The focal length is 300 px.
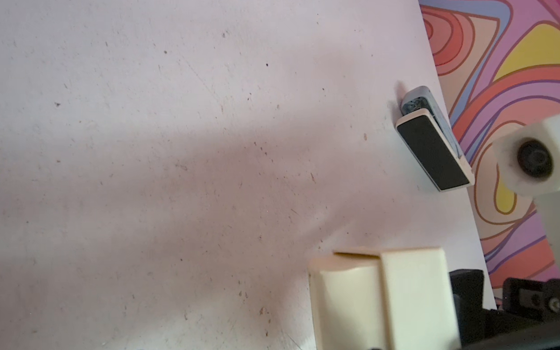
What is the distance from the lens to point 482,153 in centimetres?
58.4

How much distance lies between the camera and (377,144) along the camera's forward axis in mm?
347

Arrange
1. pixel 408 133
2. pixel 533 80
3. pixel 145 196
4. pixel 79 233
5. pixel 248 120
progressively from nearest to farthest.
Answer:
pixel 79 233 → pixel 145 196 → pixel 248 120 → pixel 408 133 → pixel 533 80

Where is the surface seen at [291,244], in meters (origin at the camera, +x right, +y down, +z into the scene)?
(0.007, 0.048, 0.218)

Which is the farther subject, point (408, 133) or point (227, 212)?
point (408, 133)

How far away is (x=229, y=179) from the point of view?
0.626 ft

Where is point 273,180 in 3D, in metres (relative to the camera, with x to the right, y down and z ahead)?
(-0.006, 0.004, 0.219)

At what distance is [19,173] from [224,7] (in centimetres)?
17.1

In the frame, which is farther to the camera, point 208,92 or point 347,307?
point 208,92

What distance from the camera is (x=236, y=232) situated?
186mm

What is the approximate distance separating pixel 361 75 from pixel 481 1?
375 mm

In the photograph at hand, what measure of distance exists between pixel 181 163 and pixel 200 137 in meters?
0.02

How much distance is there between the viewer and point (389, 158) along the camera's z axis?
1.188ft

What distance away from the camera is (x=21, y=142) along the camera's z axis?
0.12 meters

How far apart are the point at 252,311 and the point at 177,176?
0.09 meters

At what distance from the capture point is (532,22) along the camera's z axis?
0.53 m

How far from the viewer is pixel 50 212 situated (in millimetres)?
120

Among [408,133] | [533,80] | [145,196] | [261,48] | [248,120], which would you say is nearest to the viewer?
[145,196]

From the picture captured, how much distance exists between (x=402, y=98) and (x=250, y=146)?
0.29m

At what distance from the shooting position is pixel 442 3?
0.61 m

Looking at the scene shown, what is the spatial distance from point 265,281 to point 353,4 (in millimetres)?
333

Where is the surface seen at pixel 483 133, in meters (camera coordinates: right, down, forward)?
(0.363, -0.068, 0.582)
